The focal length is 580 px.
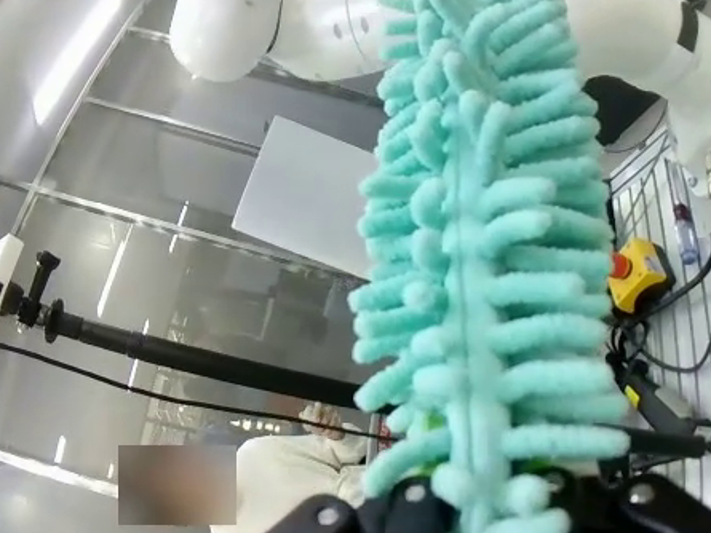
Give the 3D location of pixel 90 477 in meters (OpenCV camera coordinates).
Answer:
(-1.190, 0.927, 2.247)

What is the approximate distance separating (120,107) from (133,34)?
51.1 cm

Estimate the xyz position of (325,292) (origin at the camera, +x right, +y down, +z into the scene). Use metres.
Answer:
(-0.153, 0.131, 2.863)

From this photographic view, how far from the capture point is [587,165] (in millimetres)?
122

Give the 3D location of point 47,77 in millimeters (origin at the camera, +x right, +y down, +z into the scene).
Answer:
(-1571, -926, 2499)

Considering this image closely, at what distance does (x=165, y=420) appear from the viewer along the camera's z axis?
95.52 inches

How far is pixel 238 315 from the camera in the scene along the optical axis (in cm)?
271.6

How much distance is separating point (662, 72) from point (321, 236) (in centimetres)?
42.6

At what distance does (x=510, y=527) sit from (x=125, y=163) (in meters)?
3.054

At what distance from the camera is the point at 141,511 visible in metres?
1.459

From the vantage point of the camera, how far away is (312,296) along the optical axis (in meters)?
2.837

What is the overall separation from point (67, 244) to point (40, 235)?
0.523 feet

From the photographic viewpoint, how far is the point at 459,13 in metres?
0.140

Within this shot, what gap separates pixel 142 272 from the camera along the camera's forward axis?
2669 mm

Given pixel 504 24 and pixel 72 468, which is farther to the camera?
pixel 72 468

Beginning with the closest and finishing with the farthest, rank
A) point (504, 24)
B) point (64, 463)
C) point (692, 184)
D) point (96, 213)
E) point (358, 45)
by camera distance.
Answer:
1. point (504, 24)
2. point (358, 45)
3. point (692, 184)
4. point (64, 463)
5. point (96, 213)

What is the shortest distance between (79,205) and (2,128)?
0.566 metres

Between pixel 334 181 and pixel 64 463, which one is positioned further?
pixel 64 463

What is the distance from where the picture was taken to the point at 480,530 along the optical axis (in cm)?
9.2

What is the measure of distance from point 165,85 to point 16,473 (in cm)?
216.2

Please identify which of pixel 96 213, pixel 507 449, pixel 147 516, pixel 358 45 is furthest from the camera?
pixel 96 213

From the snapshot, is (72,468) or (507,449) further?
(72,468)

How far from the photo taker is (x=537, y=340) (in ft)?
0.352
